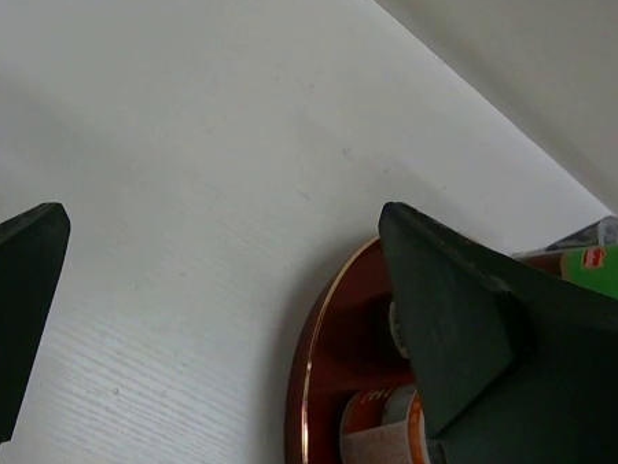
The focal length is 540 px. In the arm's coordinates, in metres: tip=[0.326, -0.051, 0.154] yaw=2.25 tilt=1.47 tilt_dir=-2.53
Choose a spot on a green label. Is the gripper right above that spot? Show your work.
Green label: pixel (610, 271)
Where the gripper would land: (56, 327)
Gap right in the picture ≈ 0.203 m
Gap up in the picture ≈ 0.020 m
Picture right, in the arm's axes = (cos(yaw), sin(yaw)) = (cos(2.25), sin(2.25)) = (-0.628, 0.778)
Picture up, in the arm's axes = (-sin(yaw), cos(yaw)) = (-0.778, -0.628)
Move = gap right × picture right + gap up × picture up = 0.203 × (-0.628, 0.778) + 0.020 × (-0.778, -0.628) = (-0.143, 0.145) m
Goal = tip + move = (0.326, -0.051) + (-0.143, 0.145) = (0.183, 0.094) m
Length of the move = √((-0.143)² + 0.145²) = 0.204 m
Lined up (within 0.02 m)? 0.204 ≥ 0.02, so no
